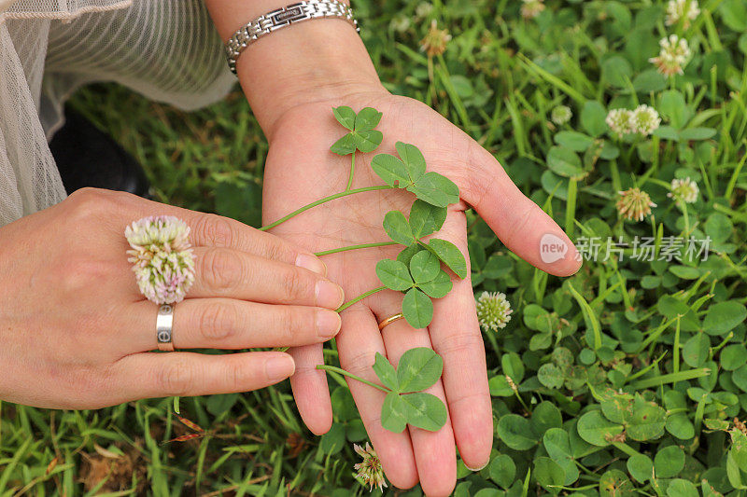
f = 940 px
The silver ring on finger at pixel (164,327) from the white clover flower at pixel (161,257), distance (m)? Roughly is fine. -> 0.03m
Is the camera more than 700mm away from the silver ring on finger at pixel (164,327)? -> no
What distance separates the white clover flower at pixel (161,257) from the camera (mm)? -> 376mm
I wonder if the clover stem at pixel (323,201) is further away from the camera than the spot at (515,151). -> no
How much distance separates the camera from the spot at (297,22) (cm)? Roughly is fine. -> 47cm
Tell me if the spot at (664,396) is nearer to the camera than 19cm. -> no
